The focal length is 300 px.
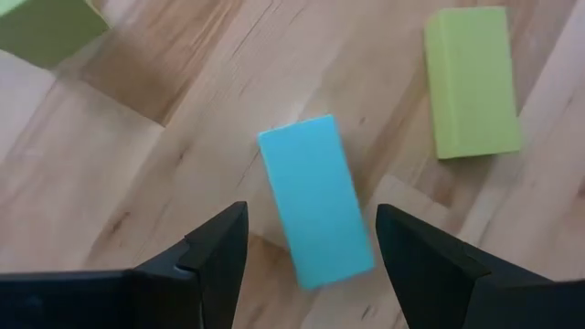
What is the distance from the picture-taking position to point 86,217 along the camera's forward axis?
4.47 inches

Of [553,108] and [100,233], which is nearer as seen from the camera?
[100,233]

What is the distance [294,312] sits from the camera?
12.2cm

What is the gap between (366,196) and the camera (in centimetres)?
12.7

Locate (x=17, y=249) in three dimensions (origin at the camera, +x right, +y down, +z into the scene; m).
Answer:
(-0.104, 0.031, 0.110)

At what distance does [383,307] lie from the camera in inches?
4.99

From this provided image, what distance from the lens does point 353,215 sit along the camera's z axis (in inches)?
4.33

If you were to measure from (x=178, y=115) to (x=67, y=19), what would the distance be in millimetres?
47

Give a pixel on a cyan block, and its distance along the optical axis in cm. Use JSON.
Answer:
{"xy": [313, 198], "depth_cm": 10.9}

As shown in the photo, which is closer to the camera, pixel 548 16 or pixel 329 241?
pixel 329 241

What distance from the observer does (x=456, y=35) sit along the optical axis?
0.12 metres

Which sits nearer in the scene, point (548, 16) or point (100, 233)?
point (100, 233)

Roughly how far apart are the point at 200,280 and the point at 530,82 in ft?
0.54

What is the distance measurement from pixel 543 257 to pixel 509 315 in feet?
0.39

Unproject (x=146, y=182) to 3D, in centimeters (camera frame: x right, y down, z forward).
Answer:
(-5.8, 0.6, 11.7)

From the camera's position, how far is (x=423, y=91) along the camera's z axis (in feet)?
0.43

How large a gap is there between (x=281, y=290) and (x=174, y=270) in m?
0.07

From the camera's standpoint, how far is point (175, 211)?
118 mm
